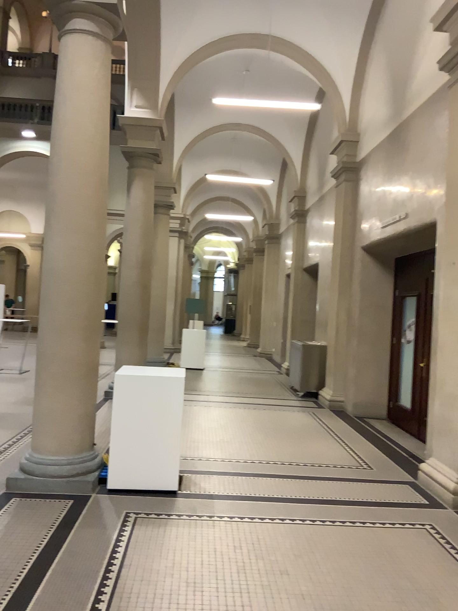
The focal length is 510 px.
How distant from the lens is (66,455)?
4.41 metres

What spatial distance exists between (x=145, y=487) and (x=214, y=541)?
104cm

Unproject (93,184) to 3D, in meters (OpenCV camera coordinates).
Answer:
(-1.18, -1.01, 4.45)

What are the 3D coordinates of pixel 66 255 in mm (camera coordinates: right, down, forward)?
(-1387, -373, 4379)

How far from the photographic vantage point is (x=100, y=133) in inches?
175

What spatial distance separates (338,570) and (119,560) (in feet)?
4.51

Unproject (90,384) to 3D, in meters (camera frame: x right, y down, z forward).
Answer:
(-1.23, 0.76, 4.56)

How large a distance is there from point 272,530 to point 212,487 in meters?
0.89

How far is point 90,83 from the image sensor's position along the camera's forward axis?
4398mm

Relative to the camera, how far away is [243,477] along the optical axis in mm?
4766

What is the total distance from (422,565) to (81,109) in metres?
4.36

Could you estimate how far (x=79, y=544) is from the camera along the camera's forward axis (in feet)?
10.9

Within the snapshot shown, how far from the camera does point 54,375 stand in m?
4.30

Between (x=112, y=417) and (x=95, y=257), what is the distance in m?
1.41

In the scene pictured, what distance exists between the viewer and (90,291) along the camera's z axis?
4.52 meters

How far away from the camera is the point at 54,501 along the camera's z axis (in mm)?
4027

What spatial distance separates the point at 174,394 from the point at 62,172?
2.15 metres

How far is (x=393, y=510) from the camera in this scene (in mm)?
4230
